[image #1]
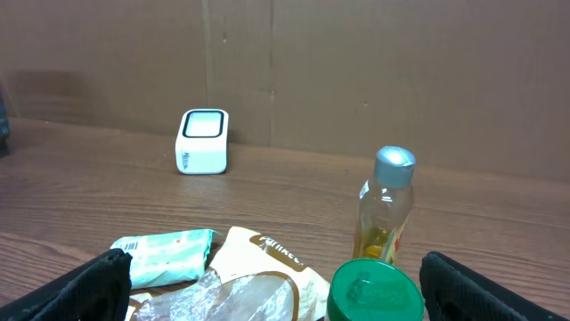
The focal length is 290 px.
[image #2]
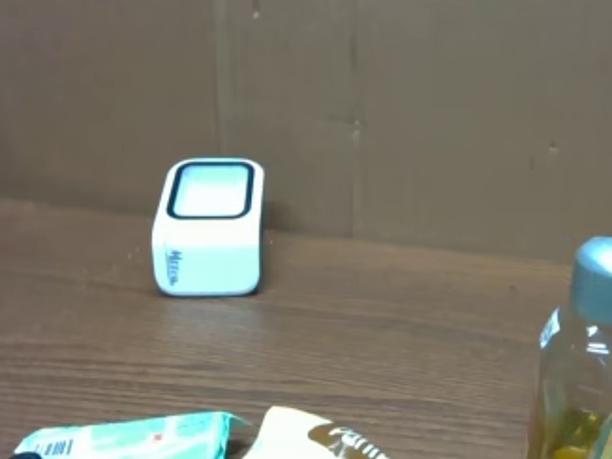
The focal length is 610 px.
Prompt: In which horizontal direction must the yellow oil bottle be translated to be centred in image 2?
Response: left

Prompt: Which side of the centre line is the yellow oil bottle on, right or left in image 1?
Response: right

